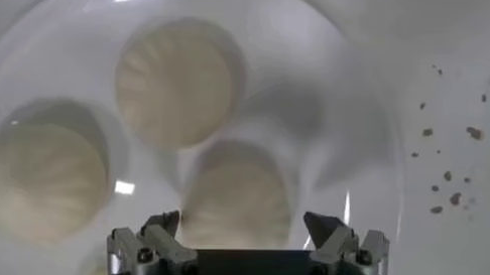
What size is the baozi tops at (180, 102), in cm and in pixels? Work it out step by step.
Actual span ≈ 8.4 cm
Edge pixels: (147, 35), (200, 141)
Span in pixels = sqrt((200 - 147)^2 + (141 - 35)^2) = 119 px
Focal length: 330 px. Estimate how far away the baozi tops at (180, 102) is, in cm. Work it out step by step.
Distance from the camera = focal length * actual span / span in pixels = 330 * 8.4 / 119 = 23.3 cm
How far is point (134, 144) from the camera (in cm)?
24.5
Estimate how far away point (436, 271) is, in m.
0.28
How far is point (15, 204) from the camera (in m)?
0.22
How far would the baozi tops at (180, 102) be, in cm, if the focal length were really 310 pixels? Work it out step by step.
Distance from the camera = focal length * actual span / span in pixels = 310 * 8.4 / 119 = 21.9 cm
